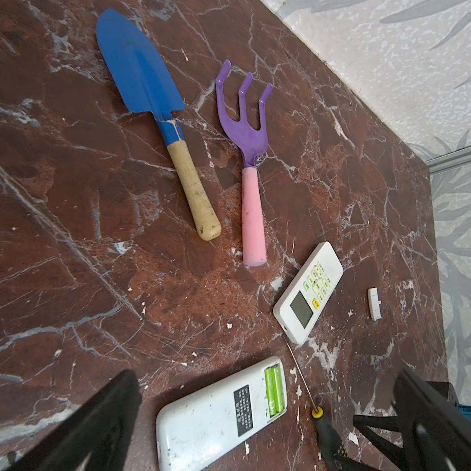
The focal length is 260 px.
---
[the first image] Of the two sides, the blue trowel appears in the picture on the left.
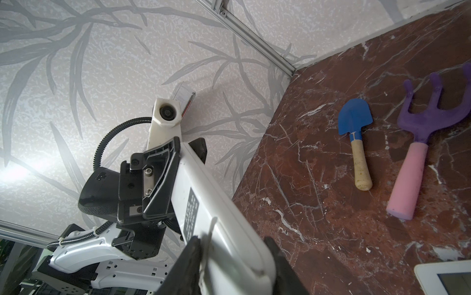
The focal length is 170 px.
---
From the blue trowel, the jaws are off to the left as seen in the photo.
